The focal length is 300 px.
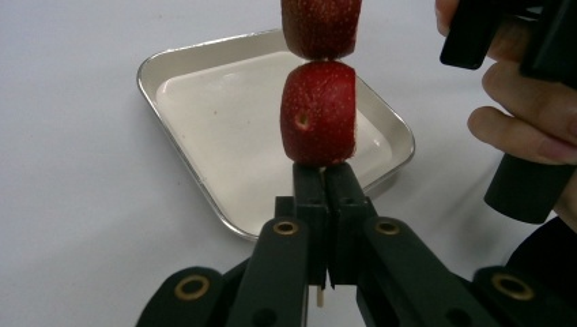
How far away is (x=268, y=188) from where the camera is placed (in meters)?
0.175

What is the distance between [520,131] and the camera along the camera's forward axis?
13.5 cm

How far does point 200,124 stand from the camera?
7.49 inches

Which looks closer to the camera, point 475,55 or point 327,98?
point 327,98

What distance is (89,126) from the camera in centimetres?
17.3

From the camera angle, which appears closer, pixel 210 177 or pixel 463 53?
pixel 463 53

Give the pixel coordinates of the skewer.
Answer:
(319,294)

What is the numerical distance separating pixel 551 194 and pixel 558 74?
0.210ft

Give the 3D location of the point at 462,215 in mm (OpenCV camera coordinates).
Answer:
(120, 36, 203)

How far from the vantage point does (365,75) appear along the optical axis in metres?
0.271

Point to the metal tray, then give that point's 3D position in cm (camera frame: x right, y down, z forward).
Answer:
[204, 64], at (-6.2, -7.3, 21.8)

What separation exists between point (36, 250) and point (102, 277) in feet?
0.106

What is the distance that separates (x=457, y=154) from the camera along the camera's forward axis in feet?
0.782

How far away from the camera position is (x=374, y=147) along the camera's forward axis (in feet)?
0.712

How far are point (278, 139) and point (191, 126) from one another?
5.7cm

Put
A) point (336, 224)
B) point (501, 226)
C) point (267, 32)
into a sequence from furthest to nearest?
point (267, 32)
point (501, 226)
point (336, 224)

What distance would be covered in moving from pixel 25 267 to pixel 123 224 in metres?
0.040

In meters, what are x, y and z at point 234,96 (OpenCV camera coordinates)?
(-0.039, -0.049, 0.212)

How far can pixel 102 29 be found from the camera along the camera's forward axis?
0.730 feet
